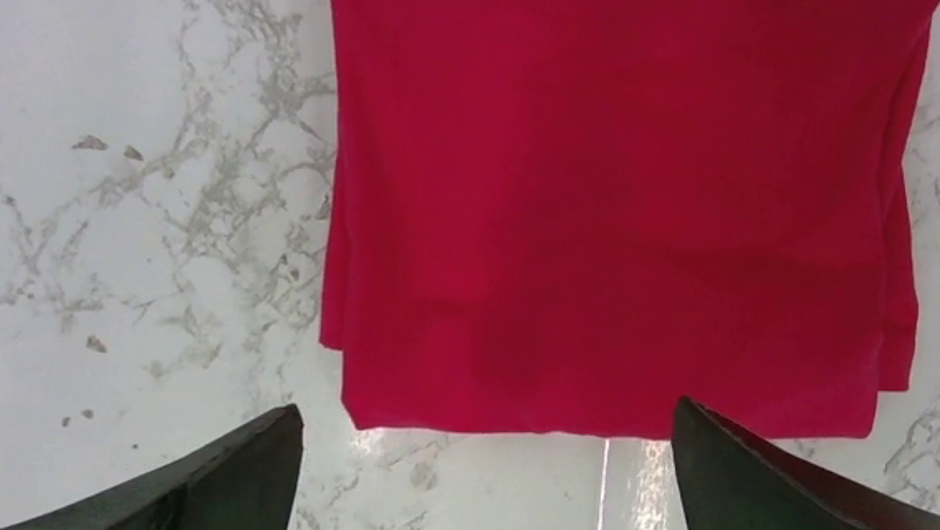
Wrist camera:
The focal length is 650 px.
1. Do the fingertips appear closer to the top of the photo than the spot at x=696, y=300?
no
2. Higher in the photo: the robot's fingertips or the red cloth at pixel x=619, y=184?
the red cloth at pixel x=619, y=184
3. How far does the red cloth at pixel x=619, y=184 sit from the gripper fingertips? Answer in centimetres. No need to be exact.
13
